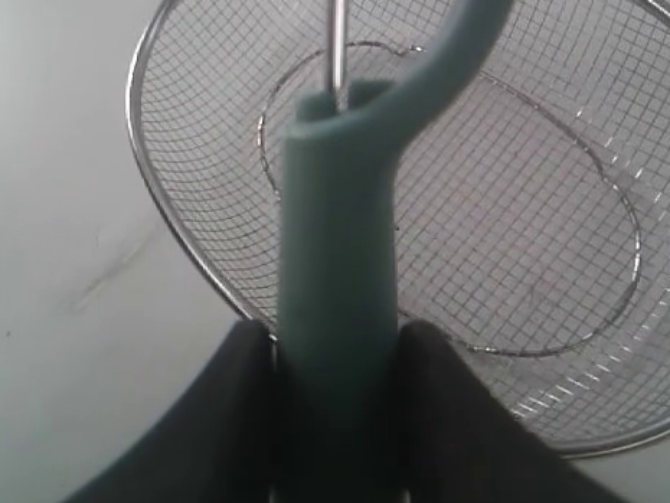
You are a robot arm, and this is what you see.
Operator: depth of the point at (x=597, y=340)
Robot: About 0.318 meters.
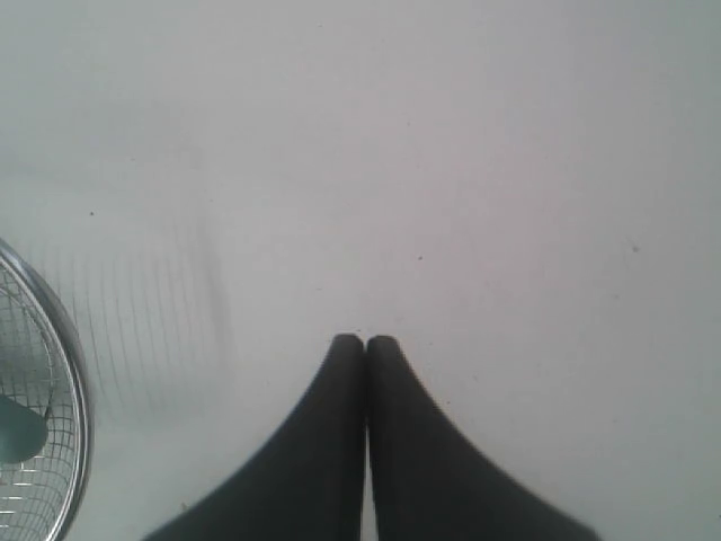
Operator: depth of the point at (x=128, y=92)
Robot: About 0.272 meters.
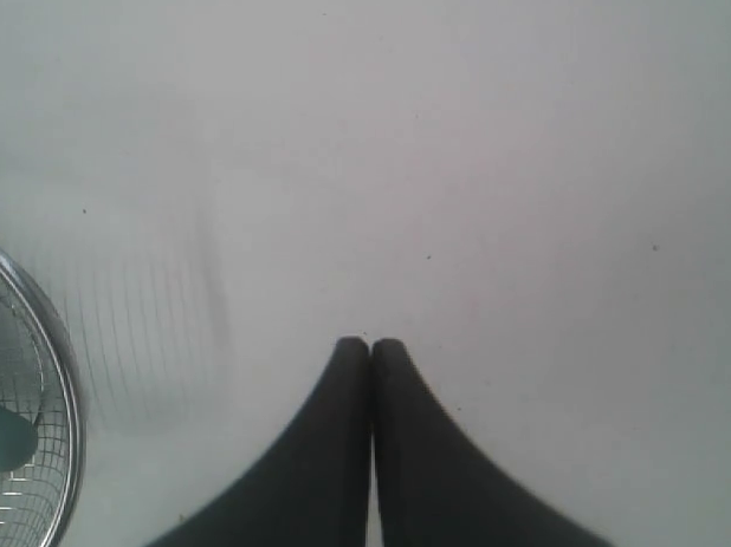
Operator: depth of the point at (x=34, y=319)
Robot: About 0.222 meters.
